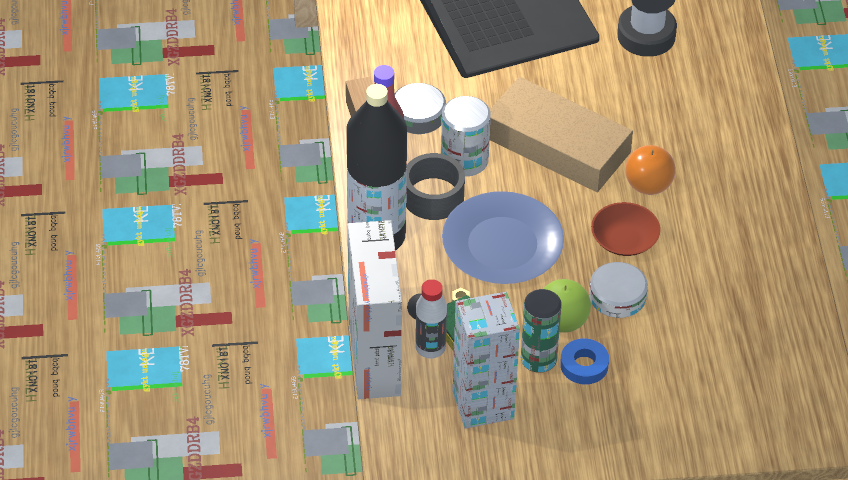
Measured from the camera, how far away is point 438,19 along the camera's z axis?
4339 millimetres

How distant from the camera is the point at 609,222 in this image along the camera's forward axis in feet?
13.985

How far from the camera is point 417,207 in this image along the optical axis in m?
4.261

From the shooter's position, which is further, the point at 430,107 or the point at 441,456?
the point at 430,107

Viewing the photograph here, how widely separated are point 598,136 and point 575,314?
35.8 centimetres

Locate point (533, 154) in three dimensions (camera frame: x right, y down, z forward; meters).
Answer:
(0.169, -0.132, 4.341)

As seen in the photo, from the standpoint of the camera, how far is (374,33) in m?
4.530

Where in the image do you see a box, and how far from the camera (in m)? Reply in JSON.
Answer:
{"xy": [374, 309], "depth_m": 3.896}

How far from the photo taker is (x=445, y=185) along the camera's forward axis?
4319 mm

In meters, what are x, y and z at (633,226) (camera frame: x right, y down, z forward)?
(0.317, -0.020, 4.264)

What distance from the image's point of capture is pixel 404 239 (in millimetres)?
4244

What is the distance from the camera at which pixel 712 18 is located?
456.3 centimetres

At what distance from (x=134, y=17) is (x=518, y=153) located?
1.317 metres

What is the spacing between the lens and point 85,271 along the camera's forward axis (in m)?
5.016

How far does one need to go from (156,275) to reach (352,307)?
107.0cm

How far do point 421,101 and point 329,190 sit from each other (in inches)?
31.23

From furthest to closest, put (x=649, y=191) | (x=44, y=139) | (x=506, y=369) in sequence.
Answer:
(x=44, y=139)
(x=649, y=191)
(x=506, y=369)
